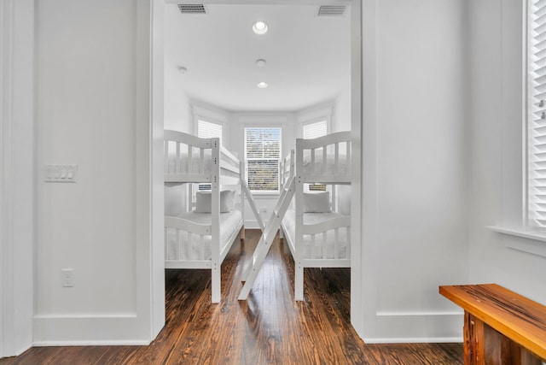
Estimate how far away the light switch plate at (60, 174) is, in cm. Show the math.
Opposite edges: (44, 173), (77, 174)
True size ≈ 20.0 cm
Apparent size = √((77 - 44)² + (174 - 173)²) = 33 px
Focal length ≈ 260 px
Depth = focal length × true size / apparent size = 260 × 20.0 / 33 = 157.6 cm
